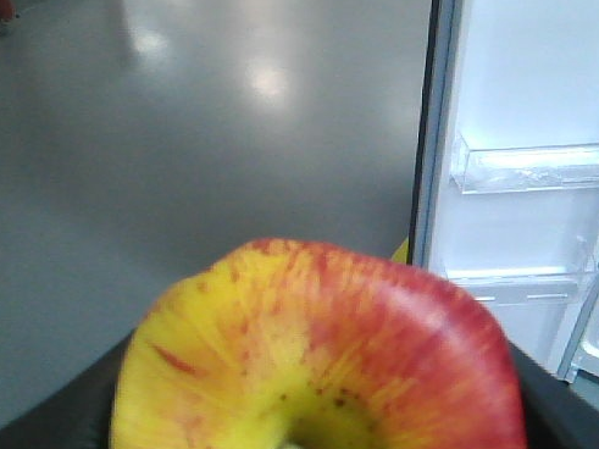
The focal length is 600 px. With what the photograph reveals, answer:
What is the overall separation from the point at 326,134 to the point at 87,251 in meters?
0.98

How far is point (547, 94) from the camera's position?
2.963ft

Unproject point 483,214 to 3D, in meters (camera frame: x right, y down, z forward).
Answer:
(0.321, -0.018, 1.041)

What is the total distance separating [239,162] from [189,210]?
0.31 m

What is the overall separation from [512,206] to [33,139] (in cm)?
201.0

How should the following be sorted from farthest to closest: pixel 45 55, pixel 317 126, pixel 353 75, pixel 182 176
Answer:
pixel 45 55 > pixel 353 75 > pixel 317 126 > pixel 182 176

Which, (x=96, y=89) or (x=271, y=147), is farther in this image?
(x=96, y=89)

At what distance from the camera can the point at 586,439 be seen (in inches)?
3.05

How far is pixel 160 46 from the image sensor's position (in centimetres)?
302.1

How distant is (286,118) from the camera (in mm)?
2454

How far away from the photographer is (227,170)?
2.20 meters

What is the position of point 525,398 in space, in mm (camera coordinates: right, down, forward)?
(33, 26, 89)

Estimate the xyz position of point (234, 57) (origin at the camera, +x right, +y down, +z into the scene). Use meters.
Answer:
(-0.309, -0.798, 2.899)

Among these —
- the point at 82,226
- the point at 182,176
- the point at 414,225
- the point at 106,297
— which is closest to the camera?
the point at 414,225

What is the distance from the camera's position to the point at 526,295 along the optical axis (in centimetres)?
115.6

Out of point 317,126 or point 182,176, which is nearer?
point 182,176

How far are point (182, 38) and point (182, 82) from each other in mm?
480

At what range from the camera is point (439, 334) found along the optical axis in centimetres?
8.7

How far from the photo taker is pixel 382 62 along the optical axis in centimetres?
277.8

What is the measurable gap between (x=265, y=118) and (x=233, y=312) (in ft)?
7.94

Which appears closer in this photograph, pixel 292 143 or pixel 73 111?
pixel 292 143

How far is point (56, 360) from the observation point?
1600 mm
